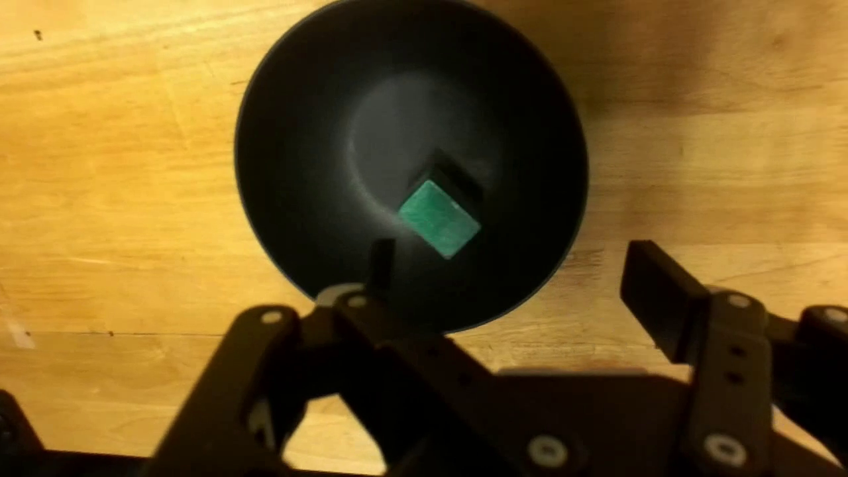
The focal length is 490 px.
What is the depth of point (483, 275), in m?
0.28
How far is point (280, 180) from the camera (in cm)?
27.5
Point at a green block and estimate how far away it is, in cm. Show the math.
Location: (440, 220)
Opposite edges: (412, 194), (465, 244)
Size in pixels = √((465 − 412)² + (244 − 194)²) = 73 px
Real size ≈ 4.1 cm
Distance = focal length × real size / size in pixels = 490 × 4.1 / 73 = 27.5 cm
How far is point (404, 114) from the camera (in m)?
0.28
